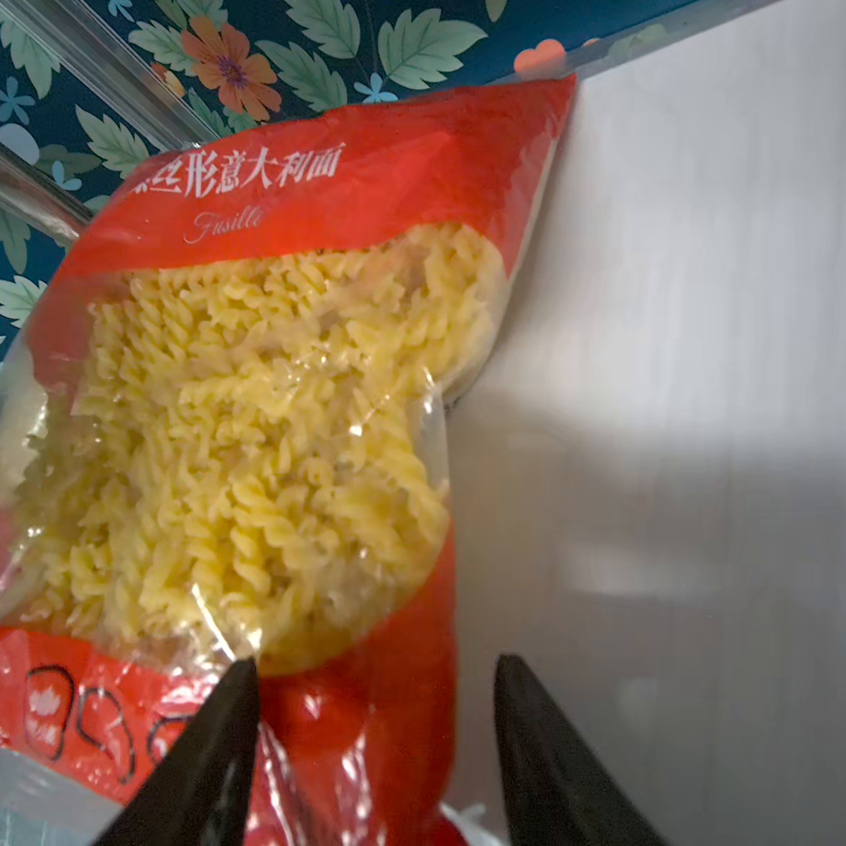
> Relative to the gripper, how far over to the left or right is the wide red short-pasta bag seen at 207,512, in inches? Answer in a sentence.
The horizontal offset in the image from the tool tip to the wide red short-pasta bag seen at 207,512 is 1.4in to the left.
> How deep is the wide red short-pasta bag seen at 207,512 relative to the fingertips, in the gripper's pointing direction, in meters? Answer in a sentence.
The remaining forward travel before the fingers are even with the wide red short-pasta bag seen at 207,512 is 0.022m.
